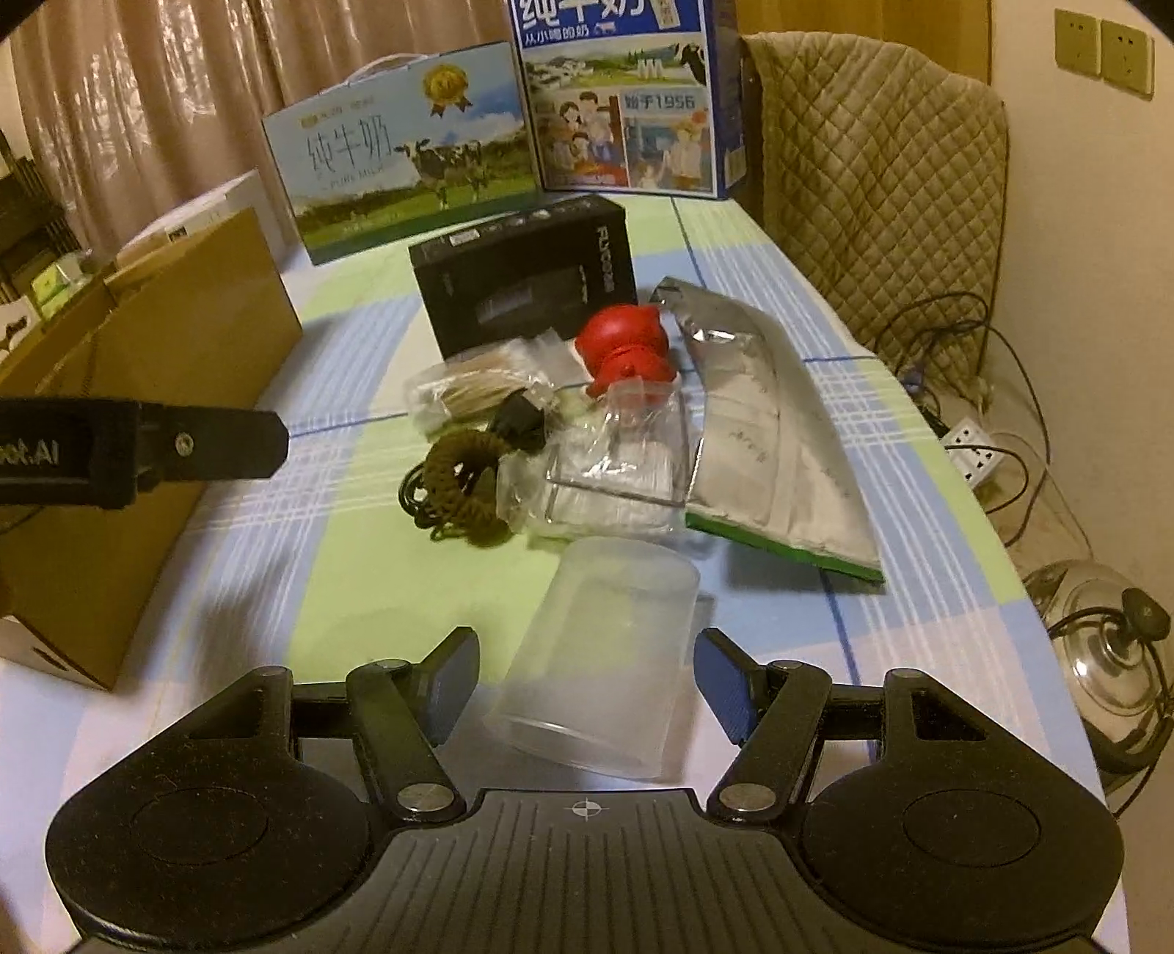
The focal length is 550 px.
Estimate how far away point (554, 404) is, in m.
0.273
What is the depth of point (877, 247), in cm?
59.6
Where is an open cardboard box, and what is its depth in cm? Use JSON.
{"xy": [196, 337], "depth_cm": 27.7}
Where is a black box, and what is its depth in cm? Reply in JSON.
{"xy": [525, 272], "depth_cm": 29.3}
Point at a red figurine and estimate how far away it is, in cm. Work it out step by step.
Location: (628, 349)
Edges: (582, 358), (667, 337)
Span in the image = √((667 − 582)² + (358 − 337)²) = 88 px
Real span ≈ 4.6 cm
Distance = focal length × real span ÷ span in the image = 550 × 4.6 ÷ 88 = 28.8 cm
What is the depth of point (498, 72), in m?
0.413
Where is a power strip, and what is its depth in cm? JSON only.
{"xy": [973, 448], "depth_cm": 54.2}
